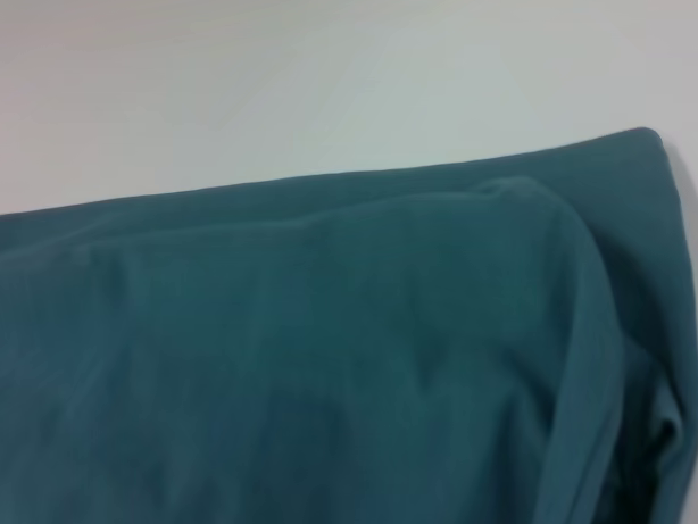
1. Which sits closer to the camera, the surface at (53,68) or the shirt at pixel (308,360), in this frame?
Pretty sure it's the shirt at pixel (308,360).
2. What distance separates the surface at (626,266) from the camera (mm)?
Roughly 291 millimetres from the viewpoint.
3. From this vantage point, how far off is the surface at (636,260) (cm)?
I'd estimate 29.0 centimetres.
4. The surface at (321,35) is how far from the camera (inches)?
I'd say 18.6 inches.
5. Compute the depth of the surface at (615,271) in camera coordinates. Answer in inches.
Close to 11.5 inches.
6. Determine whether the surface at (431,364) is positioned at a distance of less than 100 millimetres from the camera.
No.
